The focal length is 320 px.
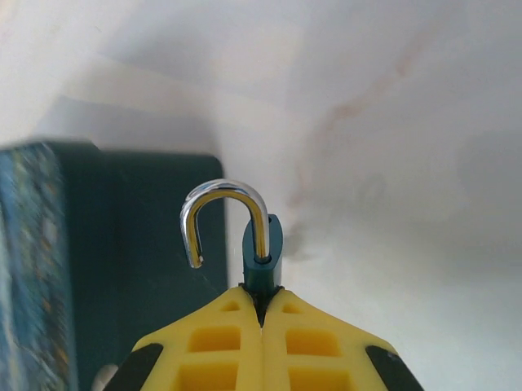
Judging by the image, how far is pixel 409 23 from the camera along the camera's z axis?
0.103 meters

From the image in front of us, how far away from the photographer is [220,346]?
0.073 metres

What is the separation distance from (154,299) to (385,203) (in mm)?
91

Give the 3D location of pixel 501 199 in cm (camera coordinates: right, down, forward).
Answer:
(7.0, 0.1, 9.2)

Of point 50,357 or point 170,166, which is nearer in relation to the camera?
point 50,357

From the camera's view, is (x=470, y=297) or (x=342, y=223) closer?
(x=470, y=297)

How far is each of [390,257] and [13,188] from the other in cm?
13.4

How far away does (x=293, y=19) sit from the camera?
0.417 feet

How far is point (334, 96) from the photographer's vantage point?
11.9 cm

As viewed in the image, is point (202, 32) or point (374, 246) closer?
point (374, 246)

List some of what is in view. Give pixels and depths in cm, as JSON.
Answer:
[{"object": "padlock", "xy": [263, 249], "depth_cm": 8.8}]

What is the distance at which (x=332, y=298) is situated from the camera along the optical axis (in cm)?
12.5

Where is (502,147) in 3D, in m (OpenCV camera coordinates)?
(0.070, -0.014, 0.091)

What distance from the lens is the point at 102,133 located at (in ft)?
0.704

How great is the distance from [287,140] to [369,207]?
43 mm

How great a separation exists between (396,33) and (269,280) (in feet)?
0.295

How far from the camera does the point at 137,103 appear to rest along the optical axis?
0.623ft

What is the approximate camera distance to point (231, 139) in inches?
5.87
